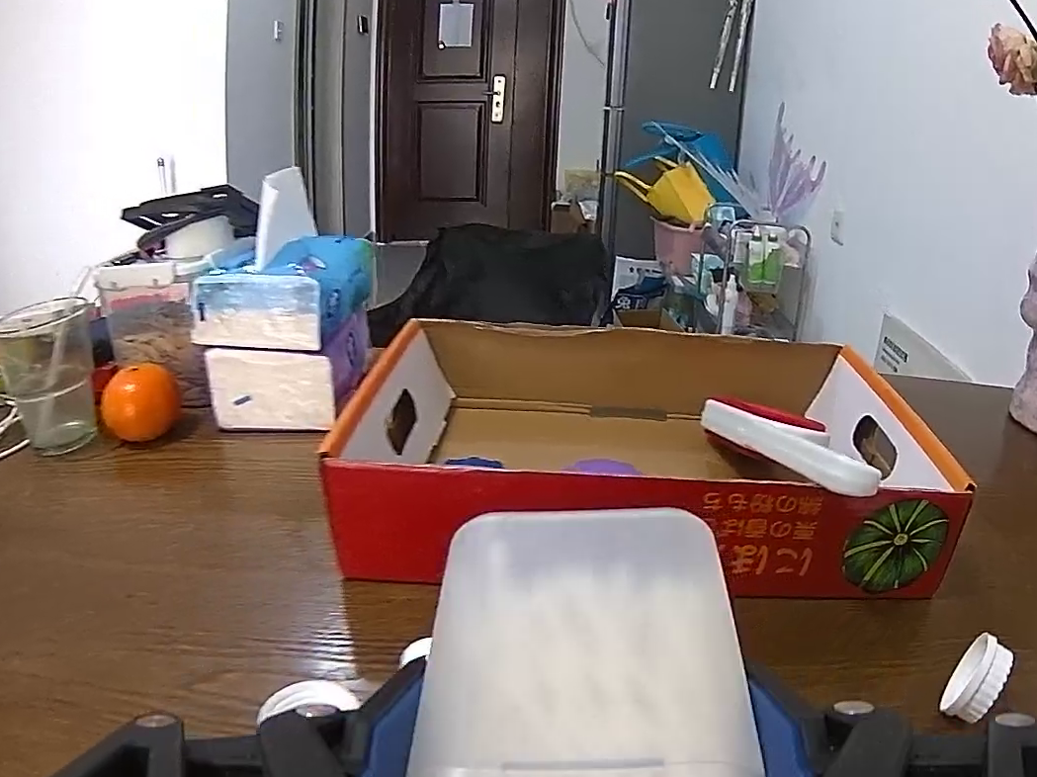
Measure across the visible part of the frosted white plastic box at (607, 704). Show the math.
True span ~ 5.0 cm
Edge pixels: (418, 704), (751, 704)
Span in the image = 751 - 418 = 333 px
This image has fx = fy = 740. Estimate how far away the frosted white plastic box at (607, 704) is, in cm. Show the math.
Distance from the camera = focal length * true span / span in the image = 740 * 5.0 / 333 = 11.1 cm
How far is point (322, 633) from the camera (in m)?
0.33
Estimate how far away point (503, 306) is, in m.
1.77
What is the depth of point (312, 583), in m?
0.37
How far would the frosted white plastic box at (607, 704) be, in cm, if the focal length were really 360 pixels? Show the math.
Distance from the camera = focal length * true span / span in the image = 360 * 5.0 / 333 = 5.4 cm
